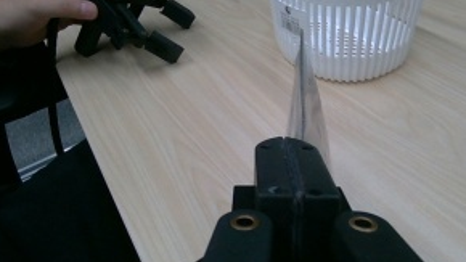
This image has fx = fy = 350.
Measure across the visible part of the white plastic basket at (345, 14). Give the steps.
Physical size ≈ 12.9 cm
Edges: (273, 14), (416, 14)
Apparent size = 416 - 273 = 143 px
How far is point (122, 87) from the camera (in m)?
0.394
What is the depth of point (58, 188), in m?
0.369
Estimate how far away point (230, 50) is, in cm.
41.8
